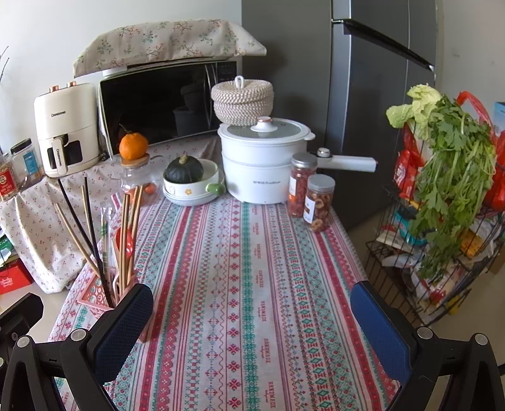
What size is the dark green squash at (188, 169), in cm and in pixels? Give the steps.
Actual size ~ 10.1 cm
Edges: (165, 169), (203, 169)
Size in the image = 203 - 165 = 38 px
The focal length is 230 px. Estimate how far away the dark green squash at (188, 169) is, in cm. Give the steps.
Depth = focal length * actual size / size in the image = 230 * 10.1 / 38 = 61.1 cm
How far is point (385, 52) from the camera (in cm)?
57.1
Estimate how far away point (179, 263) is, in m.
0.441
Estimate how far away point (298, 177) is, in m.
0.504
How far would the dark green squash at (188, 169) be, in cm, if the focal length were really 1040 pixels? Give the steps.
Depth = focal length * actual size / size in the image = 1040 * 10.1 / 38 = 276.4 cm
